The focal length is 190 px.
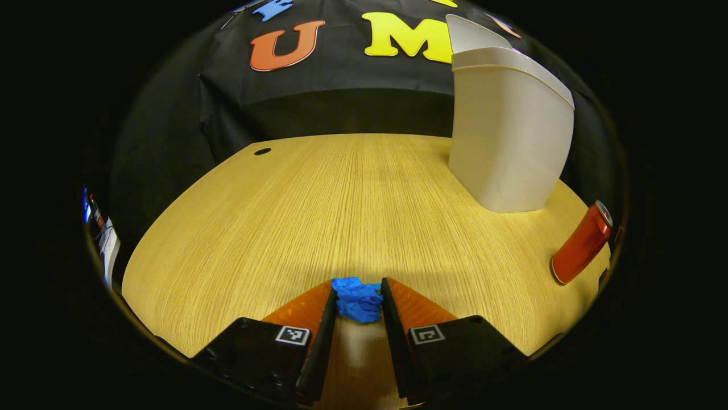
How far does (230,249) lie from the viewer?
0.177 metres

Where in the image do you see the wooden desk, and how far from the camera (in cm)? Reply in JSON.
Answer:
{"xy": [318, 205], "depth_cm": 24.7}

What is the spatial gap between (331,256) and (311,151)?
0.350 metres

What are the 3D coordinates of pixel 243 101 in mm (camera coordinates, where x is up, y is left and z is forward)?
(454, 443, 456)

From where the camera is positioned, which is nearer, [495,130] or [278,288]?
[278,288]

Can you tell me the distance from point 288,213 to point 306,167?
158 millimetres

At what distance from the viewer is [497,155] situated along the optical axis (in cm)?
18.2

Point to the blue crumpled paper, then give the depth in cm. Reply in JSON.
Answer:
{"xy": [358, 302], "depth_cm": 12.3}

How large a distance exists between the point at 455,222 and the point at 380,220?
0.320ft

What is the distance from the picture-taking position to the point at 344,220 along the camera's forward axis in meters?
0.220

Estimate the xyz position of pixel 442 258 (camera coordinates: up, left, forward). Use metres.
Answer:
(-0.059, -0.083, 0.168)

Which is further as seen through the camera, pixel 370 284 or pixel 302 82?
pixel 302 82

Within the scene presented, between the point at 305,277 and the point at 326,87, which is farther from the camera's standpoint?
the point at 326,87

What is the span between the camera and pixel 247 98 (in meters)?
0.451

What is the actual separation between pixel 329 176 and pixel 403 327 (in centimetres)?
28.5

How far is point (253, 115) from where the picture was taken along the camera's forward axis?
0.504m

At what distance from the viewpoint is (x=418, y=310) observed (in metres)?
0.093

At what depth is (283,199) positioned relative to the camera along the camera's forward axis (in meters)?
0.261

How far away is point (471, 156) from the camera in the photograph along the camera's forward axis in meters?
0.242

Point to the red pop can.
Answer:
(581,244)

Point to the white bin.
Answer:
(512, 131)
